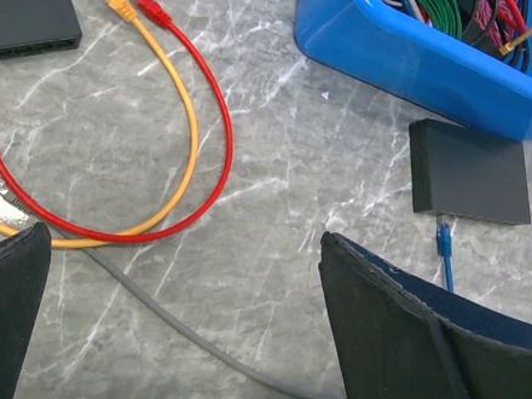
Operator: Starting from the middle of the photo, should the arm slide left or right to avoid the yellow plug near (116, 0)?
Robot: Right
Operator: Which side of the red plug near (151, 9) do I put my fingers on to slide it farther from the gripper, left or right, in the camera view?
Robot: Right
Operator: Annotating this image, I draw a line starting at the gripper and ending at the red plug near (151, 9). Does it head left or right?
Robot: Left
